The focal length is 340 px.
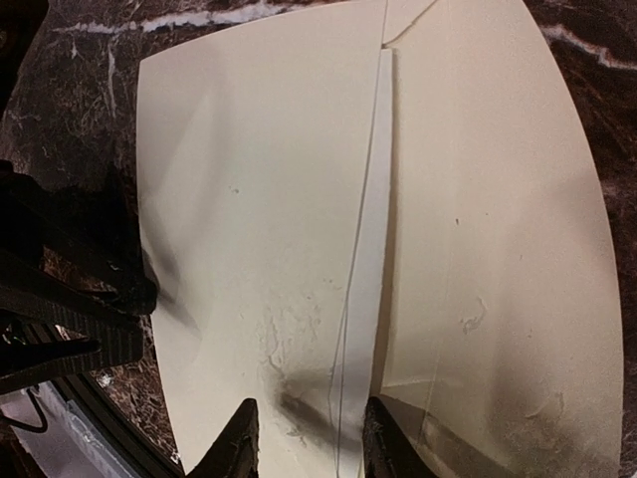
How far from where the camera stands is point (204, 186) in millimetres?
103

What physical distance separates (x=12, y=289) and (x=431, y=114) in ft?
0.396

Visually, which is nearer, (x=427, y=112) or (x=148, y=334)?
(x=427, y=112)

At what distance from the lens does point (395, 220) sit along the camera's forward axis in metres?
0.080

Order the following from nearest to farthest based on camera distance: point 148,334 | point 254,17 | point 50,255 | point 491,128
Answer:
point 491,128, point 254,17, point 148,334, point 50,255

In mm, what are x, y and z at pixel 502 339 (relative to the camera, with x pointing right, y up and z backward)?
(48, -25, -74)

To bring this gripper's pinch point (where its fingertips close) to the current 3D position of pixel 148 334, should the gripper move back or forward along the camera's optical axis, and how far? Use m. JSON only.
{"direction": "forward", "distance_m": 0.038}

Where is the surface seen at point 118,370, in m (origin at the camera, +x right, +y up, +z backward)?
(-0.101, -0.069, -0.152)

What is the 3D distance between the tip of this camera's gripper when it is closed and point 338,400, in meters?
0.009

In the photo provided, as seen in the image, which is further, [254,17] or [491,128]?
[254,17]

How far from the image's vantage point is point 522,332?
0.235 feet

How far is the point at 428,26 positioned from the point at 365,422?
4.22 inches

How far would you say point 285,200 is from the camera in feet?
0.301

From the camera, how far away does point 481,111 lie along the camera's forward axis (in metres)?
0.068

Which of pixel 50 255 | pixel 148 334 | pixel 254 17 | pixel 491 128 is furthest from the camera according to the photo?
pixel 50 255

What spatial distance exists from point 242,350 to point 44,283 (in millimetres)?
67

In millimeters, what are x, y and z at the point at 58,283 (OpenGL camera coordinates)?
(-77, -13, -85)

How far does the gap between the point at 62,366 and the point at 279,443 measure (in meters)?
0.082

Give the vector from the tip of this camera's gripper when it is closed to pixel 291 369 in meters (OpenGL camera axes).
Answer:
(-0.006, 0.012, -0.006)

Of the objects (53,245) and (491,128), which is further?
(53,245)

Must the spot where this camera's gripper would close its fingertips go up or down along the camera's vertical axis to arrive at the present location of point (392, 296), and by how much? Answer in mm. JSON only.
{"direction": "up", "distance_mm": 38}

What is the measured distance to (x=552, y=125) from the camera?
61 millimetres

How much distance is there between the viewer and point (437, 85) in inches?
2.79

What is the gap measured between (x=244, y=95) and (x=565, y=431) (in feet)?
0.454

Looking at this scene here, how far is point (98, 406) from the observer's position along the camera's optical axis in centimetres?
17.6

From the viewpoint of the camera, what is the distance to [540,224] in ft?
0.217

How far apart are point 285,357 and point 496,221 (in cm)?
7.1
